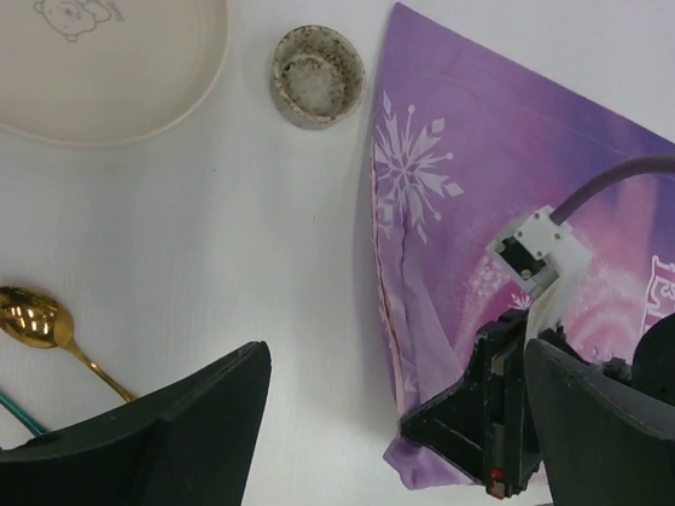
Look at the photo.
Question: If the plate seen at [98, 71] were pushed a little toward the right edge of the frame, would it get farther from the centre?
Answer: no

Question: Suppose the gold spoon seen at [33, 317] and a cup placed at the exact middle of the image trade positions. Which way does the gold spoon seen at [33, 317] travel, right or left?
Answer: right

Question: If a grasp were aimed at the exact centre of this view, on which side of the gold spoon seen at [33, 317] would the gripper close, right or left?
Answer: right

